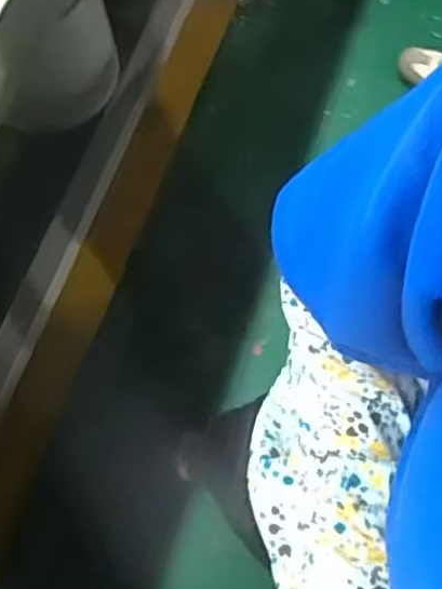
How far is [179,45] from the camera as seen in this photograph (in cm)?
140.8

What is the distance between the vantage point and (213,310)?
4.265 ft

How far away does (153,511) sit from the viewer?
4.364 feet

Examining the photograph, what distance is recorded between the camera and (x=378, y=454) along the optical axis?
0.346m

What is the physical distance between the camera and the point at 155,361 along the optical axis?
1316 millimetres

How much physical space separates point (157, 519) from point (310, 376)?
1037mm

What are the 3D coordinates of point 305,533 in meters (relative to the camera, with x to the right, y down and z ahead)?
(0.038, 0.103, 0.348)

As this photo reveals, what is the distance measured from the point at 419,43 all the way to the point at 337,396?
128.2 cm

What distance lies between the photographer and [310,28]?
142.0 cm

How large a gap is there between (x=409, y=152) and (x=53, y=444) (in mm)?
1155

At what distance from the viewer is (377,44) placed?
4.743 ft

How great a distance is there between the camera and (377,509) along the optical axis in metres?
0.345

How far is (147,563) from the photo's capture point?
1315 mm

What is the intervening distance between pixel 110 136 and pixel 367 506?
3.517ft

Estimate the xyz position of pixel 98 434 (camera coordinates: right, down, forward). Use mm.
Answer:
(-210, 231, 1320)

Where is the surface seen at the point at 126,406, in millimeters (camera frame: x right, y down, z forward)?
(-163, 185, 1324)
